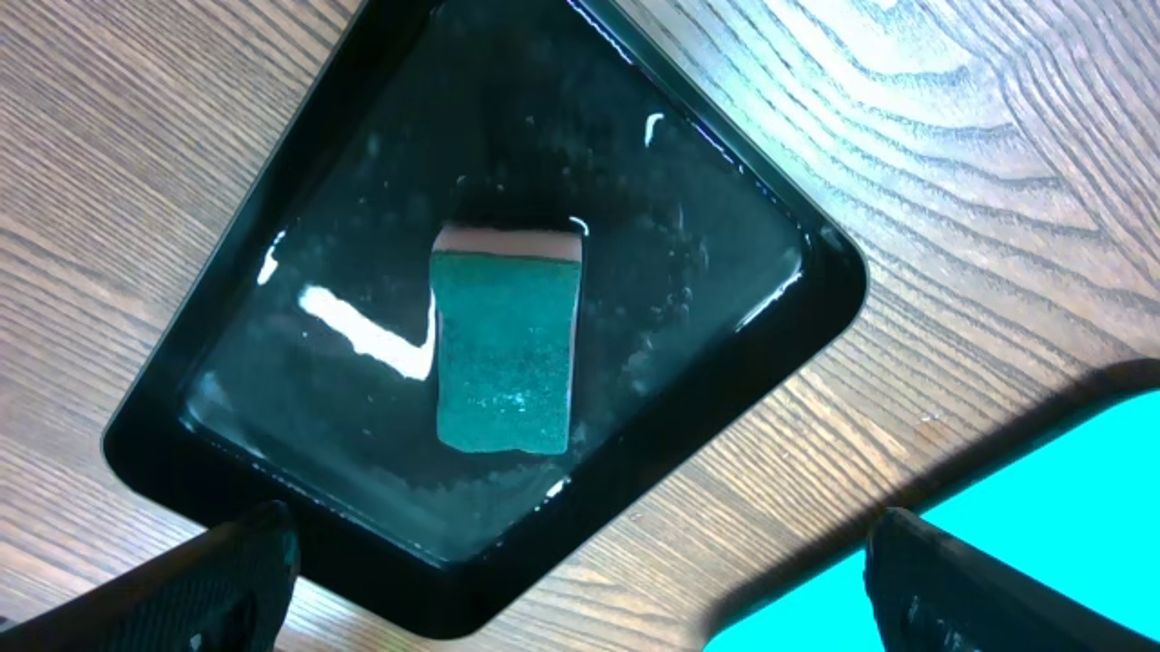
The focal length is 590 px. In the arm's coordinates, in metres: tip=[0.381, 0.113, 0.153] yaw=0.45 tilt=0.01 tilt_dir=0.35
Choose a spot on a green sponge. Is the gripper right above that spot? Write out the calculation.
Green sponge: pixel (504, 272)
Spot straight below the gripper: (578, 259)
Error right in the image ~ -0.026 m
Error up in the image ~ -0.003 m
Image right, in the arm's axes = (cos(yaw), sin(yaw)) = (cos(0.45), sin(0.45)) = (0.900, 0.435)
Image up, in the arm's axes = (-sin(yaw), cos(yaw)) = (-0.435, 0.900)
Move = error right * image right + error up * image up = -0.026 * (0.900, 0.435) + (-0.003) * (-0.435, 0.900) = (-0.022, -0.014) m
Target = tip + move = (0.381, 0.113) + (-0.022, -0.014) = (0.359, 0.099) m
Distance to move = sqrt((-0.022)**2 + (-0.014)**2) = 0.026 m
Lined up (within 0.02 m)? 0.026 >= 0.02, so no
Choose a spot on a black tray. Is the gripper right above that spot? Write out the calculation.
Black tray: pixel (501, 115)
Spot straight below the gripper: (578, 259)
Error right in the image ~ -0.028 m
Error up in the image ~ 0.048 m
Image right, in the arm's axes = (cos(yaw), sin(yaw)) = (cos(0.45), sin(0.45)) = (0.900, 0.435)
Image up, in the arm's axes = (-sin(yaw), cos(yaw)) = (-0.435, 0.900)
Move = error right * image right + error up * image up = -0.028 * (0.900, 0.435) + 0.048 * (-0.435, 0.900) = (-0.046, 0.031) m
Target = tip + move = (0.381, 0.113) + (-0.046, 0.031) = (0.335, 0.144) m
Distance to move = sqrt((-0.046)**2 + 0.031**2) = 0.055 m
Lined up (within 0.02 m)? 0.055 >= 0.02, so no
